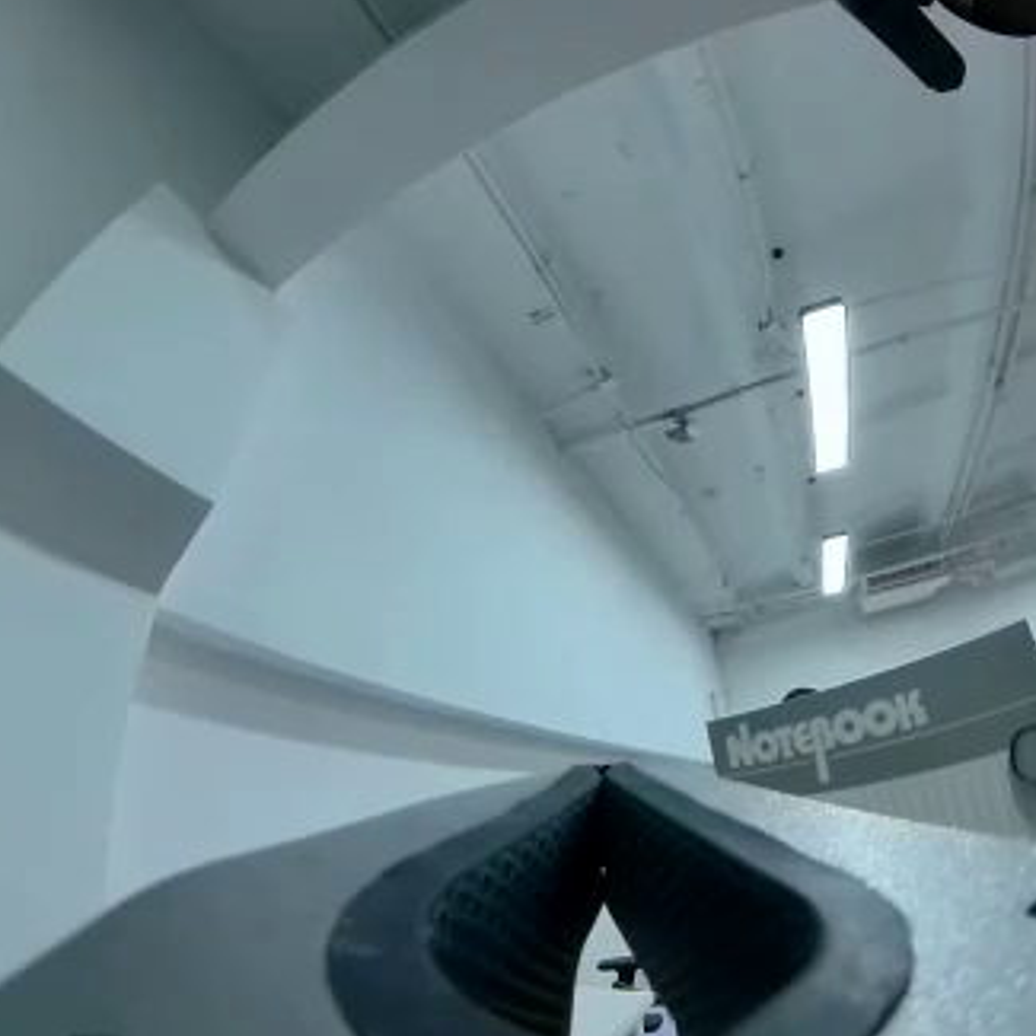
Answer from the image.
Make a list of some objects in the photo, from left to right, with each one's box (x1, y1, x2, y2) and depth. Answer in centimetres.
fluorescent ceiling light: [800, 303, 851, 475], 187.9 cm
fluorescent ceiling light: [819, 532, 848, 596], 364.8 cm

